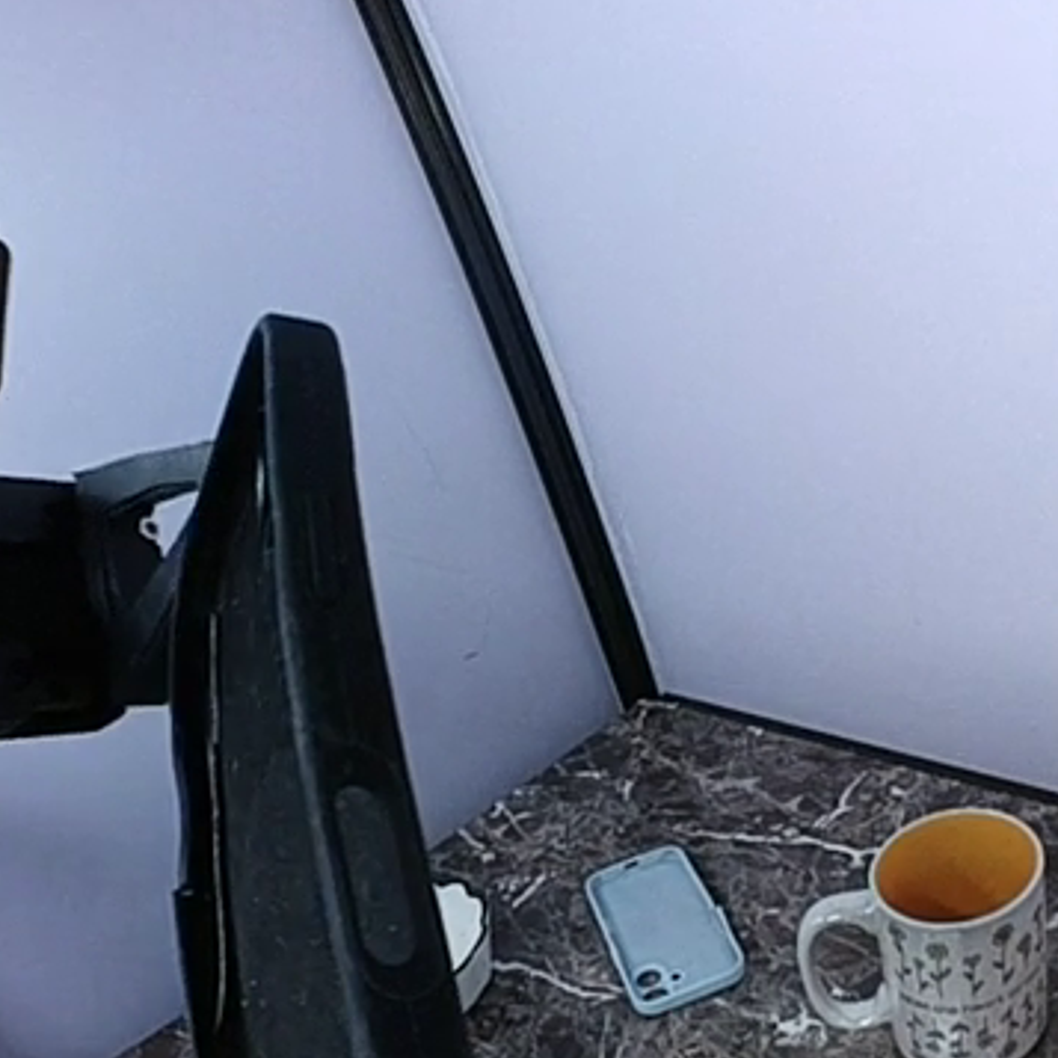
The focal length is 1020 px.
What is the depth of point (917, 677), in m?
0.71
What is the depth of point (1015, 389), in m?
0.54
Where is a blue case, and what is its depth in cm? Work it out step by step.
Position in the image: (671, 940)
Endpoints: (612, 951), (716, 907)
Size in pixels = √((716 − 612)² + (951 − 907)²) = 113 px
Physical size ≈ 7.6 cm
Distance from the camera = focal length × physical size ÷ size in pixels = 1020 × 7.6 ÷ 113 = 68.6 cm
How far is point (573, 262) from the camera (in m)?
0.81
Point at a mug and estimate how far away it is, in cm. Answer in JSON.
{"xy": [967, 875], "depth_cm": 47.4}
